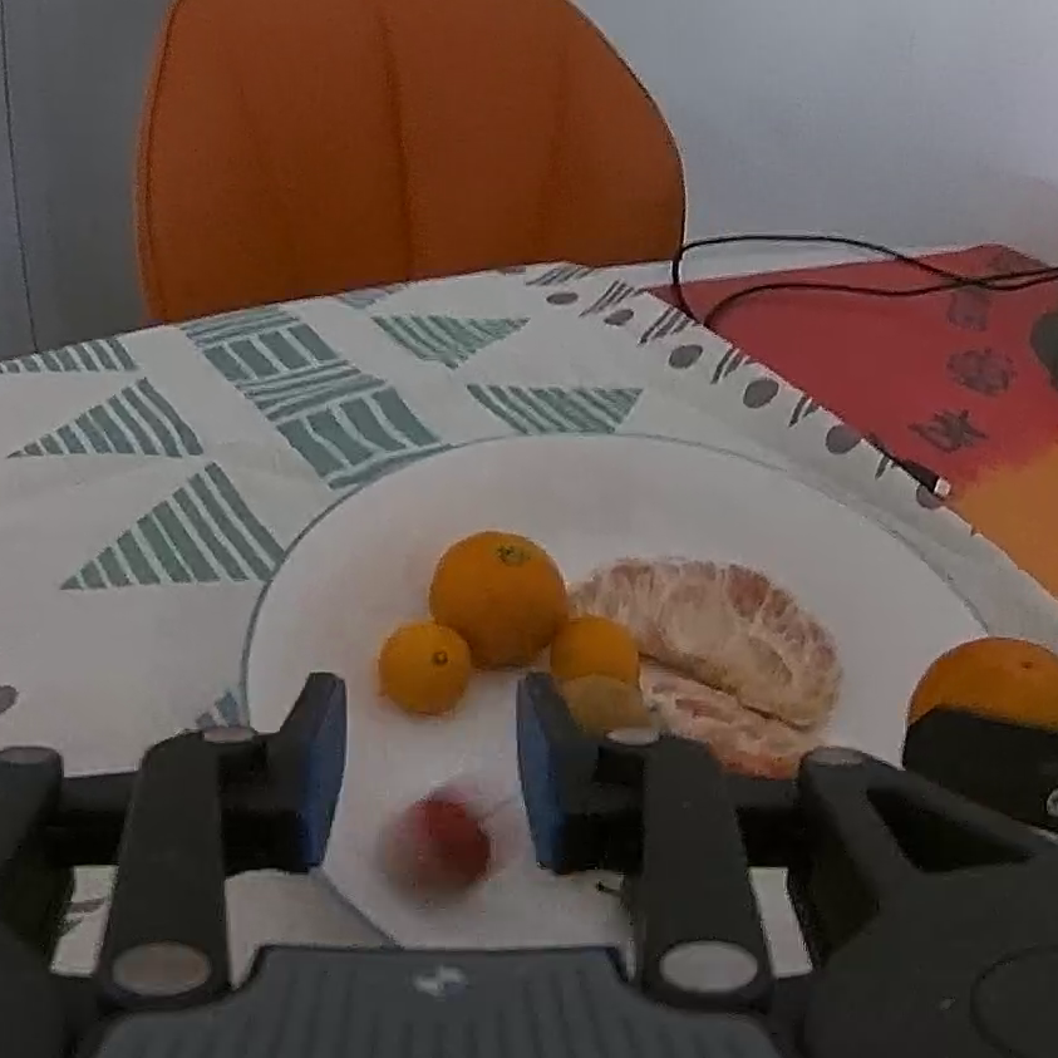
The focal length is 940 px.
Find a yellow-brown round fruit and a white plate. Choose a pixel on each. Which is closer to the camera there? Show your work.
Yellow-brown round fruit: at (497, 590), depth ≈ 25.1 cm
White plate: at (595, 500), depth ≈ 29.5 cm
Comparison: 25.1 < 29.5
Closer to the camera: yellow-brown round fruit
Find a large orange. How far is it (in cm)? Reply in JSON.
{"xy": [1013, 680], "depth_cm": 15.9}
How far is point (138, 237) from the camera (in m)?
0.578
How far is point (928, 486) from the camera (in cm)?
36.7
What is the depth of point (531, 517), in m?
0.290
